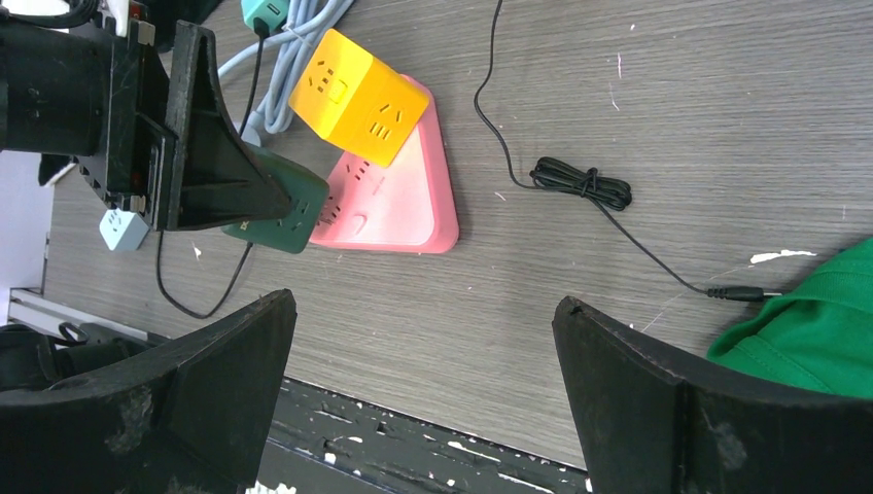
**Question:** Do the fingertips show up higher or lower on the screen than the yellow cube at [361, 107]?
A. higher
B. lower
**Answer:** B

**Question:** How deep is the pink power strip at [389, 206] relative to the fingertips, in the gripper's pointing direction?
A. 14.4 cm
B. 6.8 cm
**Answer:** A

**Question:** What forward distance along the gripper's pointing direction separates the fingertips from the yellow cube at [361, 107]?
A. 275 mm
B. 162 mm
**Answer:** B

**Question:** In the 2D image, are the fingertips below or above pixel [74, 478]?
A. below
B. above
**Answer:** B

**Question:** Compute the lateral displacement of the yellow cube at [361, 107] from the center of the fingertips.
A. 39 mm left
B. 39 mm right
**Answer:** A

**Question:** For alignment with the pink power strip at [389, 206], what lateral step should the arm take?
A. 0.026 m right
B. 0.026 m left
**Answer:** B

